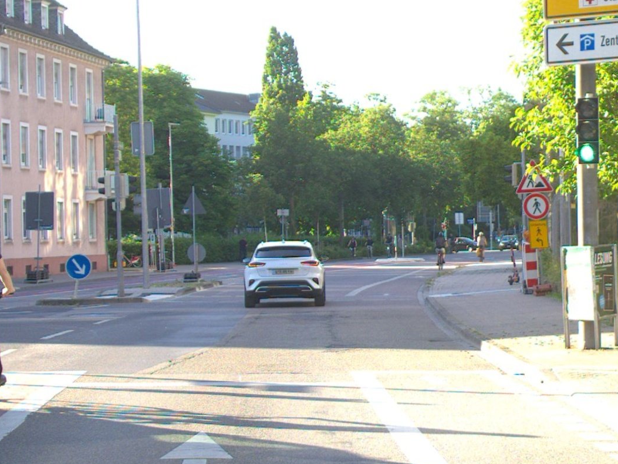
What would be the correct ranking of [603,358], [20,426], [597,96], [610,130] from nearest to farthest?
[20,426], [603,358], [597,96], [610,130]

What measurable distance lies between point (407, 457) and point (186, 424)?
123 inches

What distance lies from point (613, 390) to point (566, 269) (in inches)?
976

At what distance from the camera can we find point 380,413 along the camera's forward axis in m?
18.2

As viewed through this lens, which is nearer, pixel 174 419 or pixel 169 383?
pixel 174 419

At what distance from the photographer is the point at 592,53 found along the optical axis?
24380 mm

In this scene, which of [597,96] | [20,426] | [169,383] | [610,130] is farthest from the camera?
[610,130]

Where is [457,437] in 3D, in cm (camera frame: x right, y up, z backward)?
(118, -162, -1600)

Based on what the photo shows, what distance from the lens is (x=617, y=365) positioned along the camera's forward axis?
903 inches

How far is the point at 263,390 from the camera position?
68.5 feet

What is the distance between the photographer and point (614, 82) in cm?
2608

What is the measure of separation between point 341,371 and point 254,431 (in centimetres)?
774

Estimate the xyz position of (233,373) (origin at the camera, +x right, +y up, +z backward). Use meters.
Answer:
(-0.89, -1.66, -23.80)

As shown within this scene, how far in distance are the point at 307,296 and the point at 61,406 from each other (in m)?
25.7

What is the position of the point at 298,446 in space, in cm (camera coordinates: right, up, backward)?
(-8, -163, -1533)

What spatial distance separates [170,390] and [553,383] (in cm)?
422

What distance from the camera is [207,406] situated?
19131 mm

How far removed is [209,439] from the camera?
15906mm

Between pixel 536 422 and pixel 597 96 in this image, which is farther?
pixel 597 96

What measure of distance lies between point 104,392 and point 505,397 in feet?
13.7

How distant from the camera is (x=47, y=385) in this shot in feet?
71.0

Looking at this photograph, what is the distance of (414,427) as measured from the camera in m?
16.9
